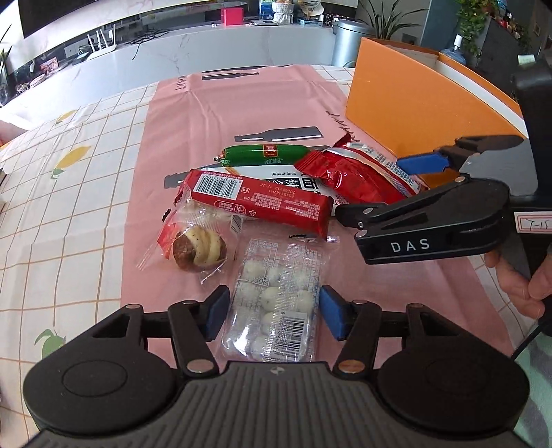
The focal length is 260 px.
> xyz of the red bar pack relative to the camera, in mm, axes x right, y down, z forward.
(-12, -21, 177)
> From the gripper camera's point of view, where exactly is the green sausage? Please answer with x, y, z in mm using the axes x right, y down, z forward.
(-11, -68, 222)
